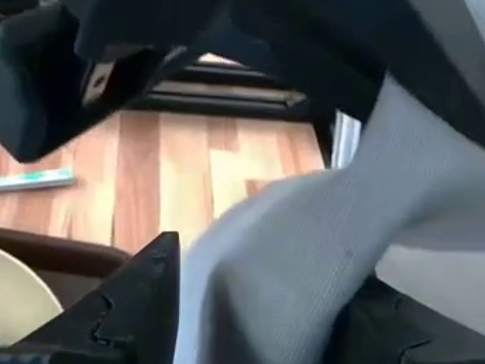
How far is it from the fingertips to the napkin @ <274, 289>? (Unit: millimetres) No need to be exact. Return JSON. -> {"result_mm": 24}
